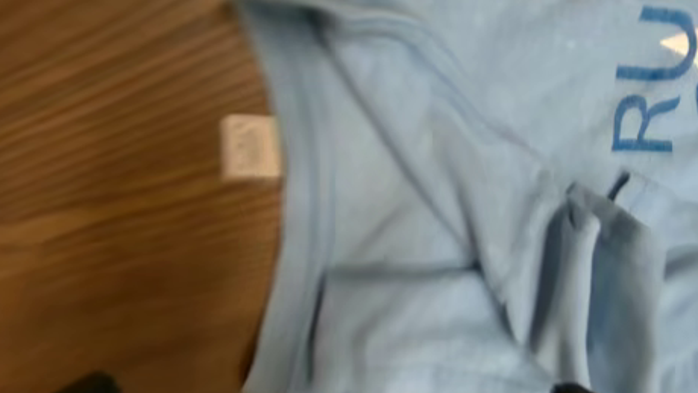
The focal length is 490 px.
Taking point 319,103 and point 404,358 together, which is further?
point 404,358

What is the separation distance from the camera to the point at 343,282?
0.229 metres

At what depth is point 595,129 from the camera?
235 millimetres

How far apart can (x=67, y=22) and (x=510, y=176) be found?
20.1 centimetres

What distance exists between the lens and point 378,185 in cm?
22.5

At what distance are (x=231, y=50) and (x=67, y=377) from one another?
16.4 cm

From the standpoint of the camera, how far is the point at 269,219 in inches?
8.67

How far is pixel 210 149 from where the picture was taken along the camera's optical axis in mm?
213

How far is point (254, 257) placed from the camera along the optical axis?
8.73 inches

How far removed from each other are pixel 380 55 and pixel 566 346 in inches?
6.00

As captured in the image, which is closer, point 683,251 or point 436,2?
point 436,2

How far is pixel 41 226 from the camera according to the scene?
0.207m

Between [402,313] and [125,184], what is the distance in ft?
0.456

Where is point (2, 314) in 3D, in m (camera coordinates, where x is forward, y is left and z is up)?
(0.210, 0.153, -0.052)

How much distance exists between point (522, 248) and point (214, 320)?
5.90 inches

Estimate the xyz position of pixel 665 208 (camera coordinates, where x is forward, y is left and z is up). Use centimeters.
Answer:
(24.4, -15.5, -0.6)

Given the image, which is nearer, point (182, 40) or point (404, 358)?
point (182, 40)

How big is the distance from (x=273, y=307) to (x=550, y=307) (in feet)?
0.413

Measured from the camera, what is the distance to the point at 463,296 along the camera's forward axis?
0.782 feet

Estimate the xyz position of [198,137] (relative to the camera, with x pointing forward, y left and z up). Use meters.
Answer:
(0.211, 0.065, 0.025)

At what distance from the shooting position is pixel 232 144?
214 millimetres
